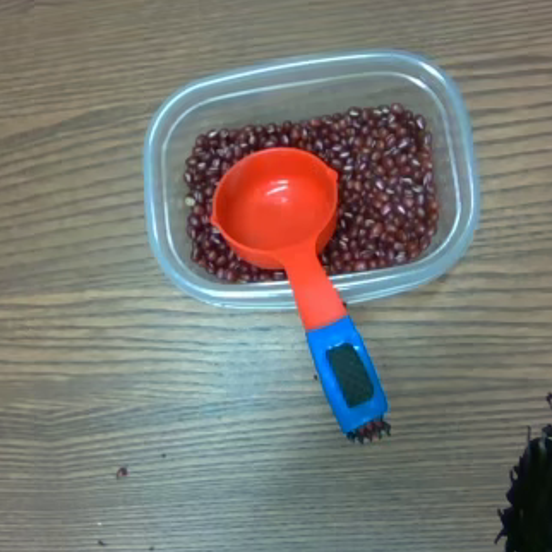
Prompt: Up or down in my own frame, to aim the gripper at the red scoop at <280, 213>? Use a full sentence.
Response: For pointing at the red scoop at <280, 213>, the required vertical shift in the gripper's own frame is down.

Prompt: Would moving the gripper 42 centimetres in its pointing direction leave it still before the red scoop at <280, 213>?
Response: no

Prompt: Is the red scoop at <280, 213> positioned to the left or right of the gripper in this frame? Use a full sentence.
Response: Aligning the TCP with the red scoop at <280, 213> requires a shift to the right.

